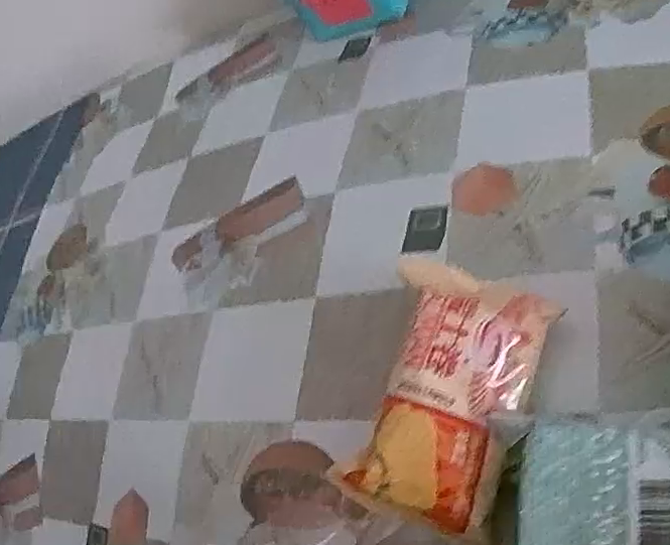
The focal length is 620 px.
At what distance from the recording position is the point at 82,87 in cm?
59.3

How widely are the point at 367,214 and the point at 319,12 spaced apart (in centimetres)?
17.0

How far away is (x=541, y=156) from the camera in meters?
0.279

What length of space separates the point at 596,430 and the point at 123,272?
0.320 m

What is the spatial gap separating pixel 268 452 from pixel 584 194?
183 millimetres

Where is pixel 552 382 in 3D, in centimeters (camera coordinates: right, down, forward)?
(8.2, 4.1, 22.2)

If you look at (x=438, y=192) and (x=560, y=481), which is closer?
(x=560, y=481)

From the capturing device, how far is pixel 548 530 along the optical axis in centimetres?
16.6

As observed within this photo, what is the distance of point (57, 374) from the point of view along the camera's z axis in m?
0.389

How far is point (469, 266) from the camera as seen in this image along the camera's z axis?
0.877 feet

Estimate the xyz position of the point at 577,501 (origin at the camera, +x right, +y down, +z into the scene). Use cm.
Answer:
(7.2, 6.9, 16.7)

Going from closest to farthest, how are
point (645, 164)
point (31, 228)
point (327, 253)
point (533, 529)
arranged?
1. point (533, 529)
2. point (645, 164)
3. point (327, 253)
4. point (31, 228)

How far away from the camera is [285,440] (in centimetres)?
27.1

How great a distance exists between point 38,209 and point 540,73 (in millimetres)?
442

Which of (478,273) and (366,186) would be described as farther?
(366,186)

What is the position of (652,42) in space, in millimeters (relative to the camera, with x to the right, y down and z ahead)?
(159, -130, 285)

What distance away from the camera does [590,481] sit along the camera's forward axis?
0.168 meters

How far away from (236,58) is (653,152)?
33.1 cm

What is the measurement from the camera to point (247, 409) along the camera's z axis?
0.290 m

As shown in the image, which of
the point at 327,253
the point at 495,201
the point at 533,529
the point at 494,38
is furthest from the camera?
the point at 494,38

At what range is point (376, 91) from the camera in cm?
36.3

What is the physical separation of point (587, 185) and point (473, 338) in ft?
0.333

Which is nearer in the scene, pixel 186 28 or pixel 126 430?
pixel 126 430
